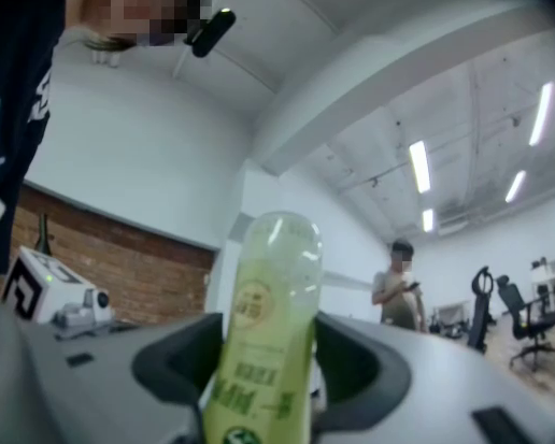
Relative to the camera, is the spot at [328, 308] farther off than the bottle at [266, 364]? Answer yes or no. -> Yes.
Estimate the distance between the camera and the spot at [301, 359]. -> About 83 millimeters.
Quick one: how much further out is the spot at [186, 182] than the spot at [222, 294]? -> About 155 millimeters.
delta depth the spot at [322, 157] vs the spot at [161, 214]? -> About 1657 millimeters.
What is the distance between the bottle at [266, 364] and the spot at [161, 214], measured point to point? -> About 1023 millimeters.
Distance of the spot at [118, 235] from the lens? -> About 705 millimeters.
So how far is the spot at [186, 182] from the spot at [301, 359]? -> About 1197 millimeters.
